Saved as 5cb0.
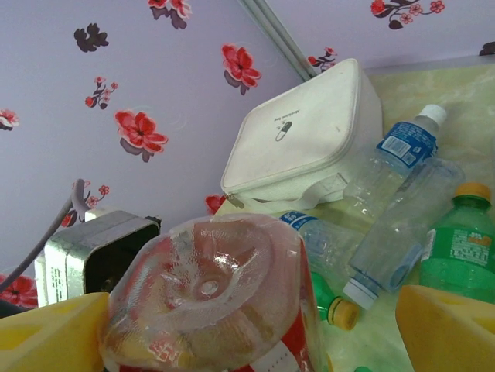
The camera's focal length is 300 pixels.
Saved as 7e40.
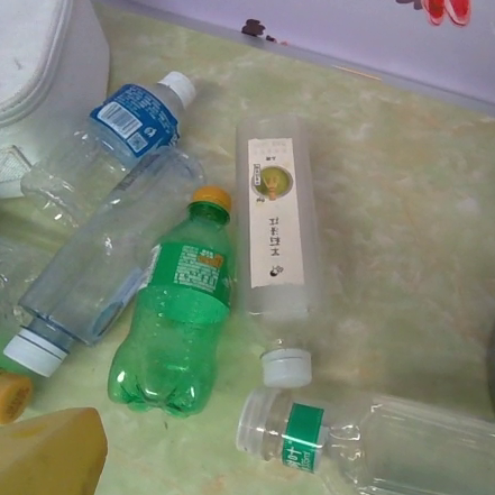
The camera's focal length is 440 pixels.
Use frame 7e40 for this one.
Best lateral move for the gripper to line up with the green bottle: left.
